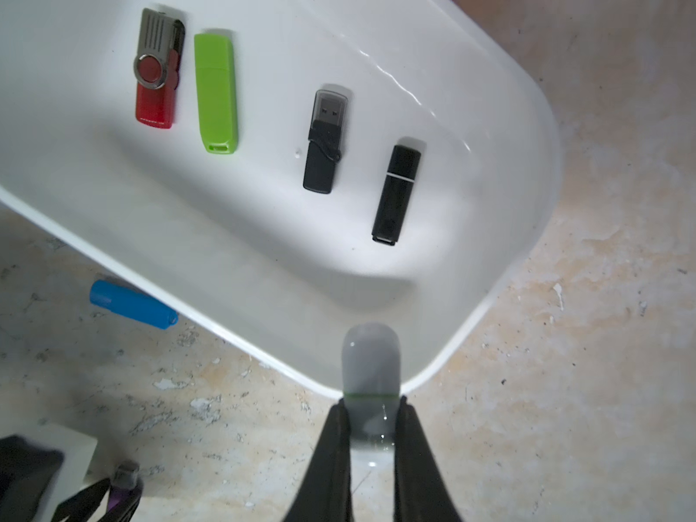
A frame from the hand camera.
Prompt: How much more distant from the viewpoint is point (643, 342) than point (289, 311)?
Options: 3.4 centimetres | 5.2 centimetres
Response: 3.4 centimetres

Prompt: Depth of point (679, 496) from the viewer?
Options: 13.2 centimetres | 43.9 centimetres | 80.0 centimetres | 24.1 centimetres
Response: 24.1 centimetres

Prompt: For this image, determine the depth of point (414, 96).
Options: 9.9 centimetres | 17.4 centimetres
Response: 17.4 centimetres

